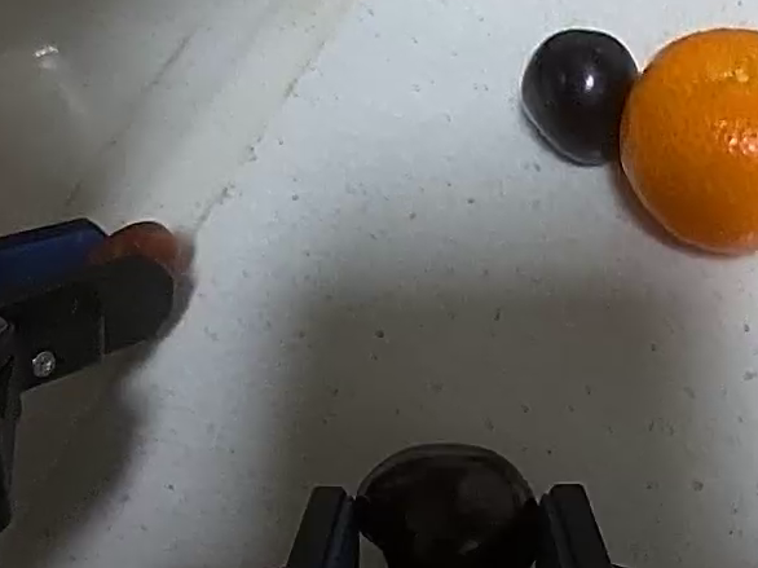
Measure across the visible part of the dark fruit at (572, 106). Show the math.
Actual size ≈ 2.7 cm
Opposite edges: (560, 156), (591, 31)
Apparent size = √((591 − 560)² + (156 − 31)²) = 129 px
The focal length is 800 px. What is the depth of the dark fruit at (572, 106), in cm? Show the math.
Distance from the camera = focal length × actual size ÷ apparent size = 800 × 2.7 ÷ 129 = 16.7 cm
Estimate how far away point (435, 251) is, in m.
0.17
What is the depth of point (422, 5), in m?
0.21
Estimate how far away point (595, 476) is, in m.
0.14
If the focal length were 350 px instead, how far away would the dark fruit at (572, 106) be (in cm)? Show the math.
Distance from the camera = focal length × actual size ÷ apparent size = 350 × 2.7 ÷ 129 = 7.3 cm
